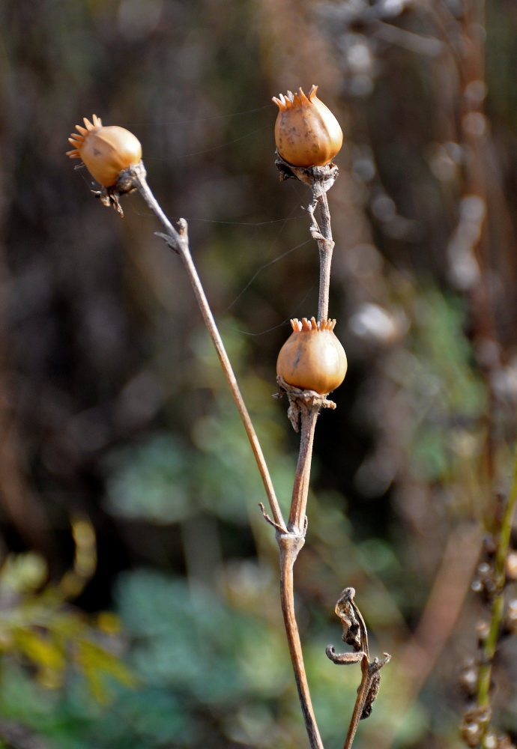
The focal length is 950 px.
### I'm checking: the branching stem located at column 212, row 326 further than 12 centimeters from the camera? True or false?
true

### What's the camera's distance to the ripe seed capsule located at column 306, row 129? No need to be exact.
16 centimeters

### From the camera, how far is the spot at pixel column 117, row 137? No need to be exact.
16 centimeters

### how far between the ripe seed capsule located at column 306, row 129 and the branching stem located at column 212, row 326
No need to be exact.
4 centimeters

